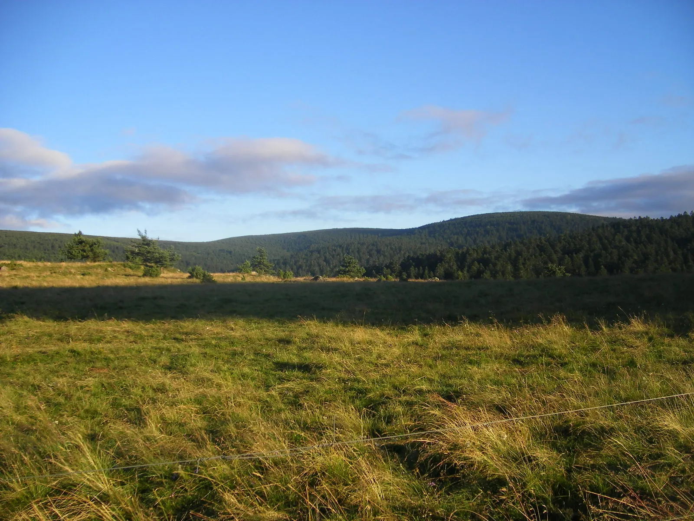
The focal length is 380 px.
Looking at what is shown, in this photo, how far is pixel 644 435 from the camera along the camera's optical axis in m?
4.04

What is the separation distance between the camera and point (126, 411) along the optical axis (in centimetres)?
547

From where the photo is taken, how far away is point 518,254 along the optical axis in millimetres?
70812

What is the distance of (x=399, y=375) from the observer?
6.61 meters

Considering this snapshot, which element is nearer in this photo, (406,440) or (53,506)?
(53,506)

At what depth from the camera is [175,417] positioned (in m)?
5.07

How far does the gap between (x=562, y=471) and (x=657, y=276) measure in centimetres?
1904

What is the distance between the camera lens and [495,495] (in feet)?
11.0

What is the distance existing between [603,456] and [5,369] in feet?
33.6

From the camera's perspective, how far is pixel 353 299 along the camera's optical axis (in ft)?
57.6

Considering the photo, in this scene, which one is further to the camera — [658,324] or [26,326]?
[26,326]

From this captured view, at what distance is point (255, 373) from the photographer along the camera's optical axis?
7121 millimetres

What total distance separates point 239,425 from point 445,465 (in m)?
2.56

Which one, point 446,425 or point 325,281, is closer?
point 446,425

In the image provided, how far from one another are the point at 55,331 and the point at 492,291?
54.3 ft

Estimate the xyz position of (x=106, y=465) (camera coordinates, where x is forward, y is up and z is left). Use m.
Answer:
(3.95, -2.14, 2.51)

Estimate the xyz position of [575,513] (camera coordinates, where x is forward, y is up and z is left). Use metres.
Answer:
(3.08, -2.06, -1.86)

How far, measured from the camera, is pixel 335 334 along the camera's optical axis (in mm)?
9953

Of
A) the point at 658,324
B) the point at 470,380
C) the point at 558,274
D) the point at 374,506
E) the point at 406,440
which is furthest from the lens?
the point at 558,274

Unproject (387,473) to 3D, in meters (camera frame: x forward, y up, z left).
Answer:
(3.56, -2.01, -0.39)

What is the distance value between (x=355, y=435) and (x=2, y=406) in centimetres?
528

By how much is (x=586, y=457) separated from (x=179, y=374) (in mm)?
6487

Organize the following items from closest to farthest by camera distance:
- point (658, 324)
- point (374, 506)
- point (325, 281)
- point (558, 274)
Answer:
1. point (374, 506)
2. point (658, 324)
3. point (325, 281)
4. point (558, 274)
